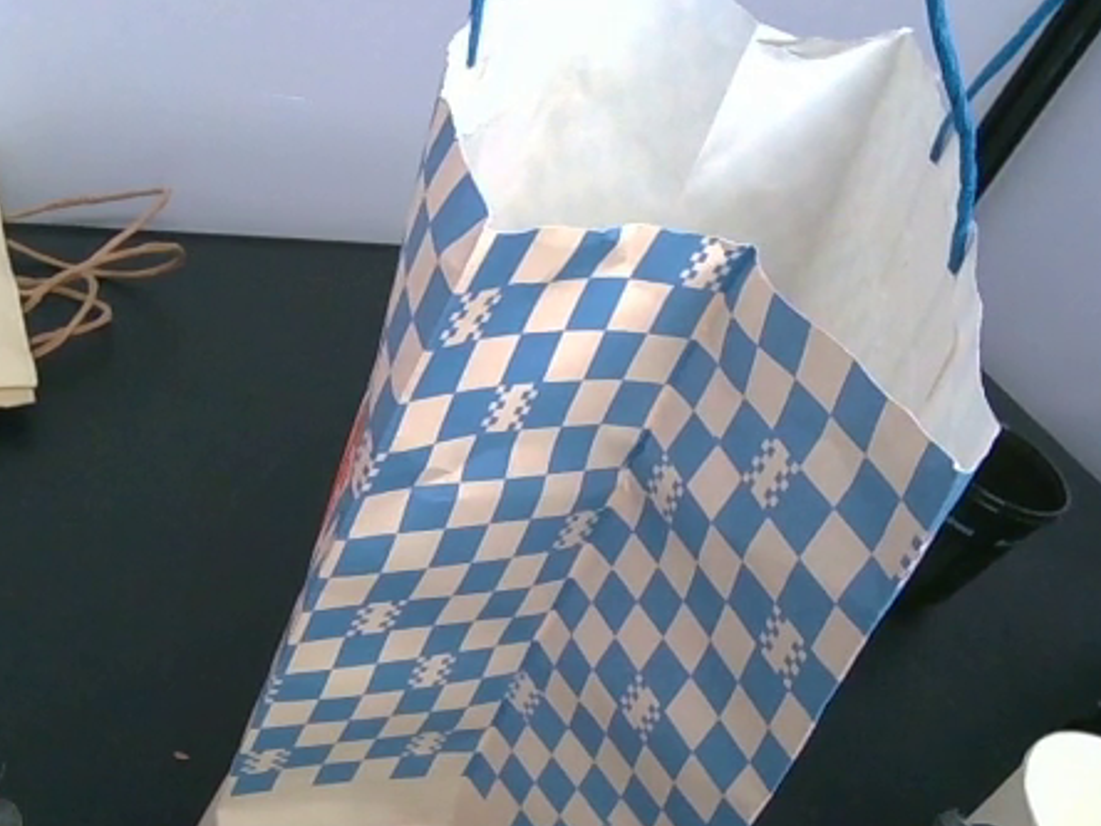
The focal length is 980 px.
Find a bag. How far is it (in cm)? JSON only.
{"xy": [675, 420], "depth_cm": 21.1}
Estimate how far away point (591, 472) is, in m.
0.22
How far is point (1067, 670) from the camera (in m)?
0.58
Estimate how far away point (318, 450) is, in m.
0.52
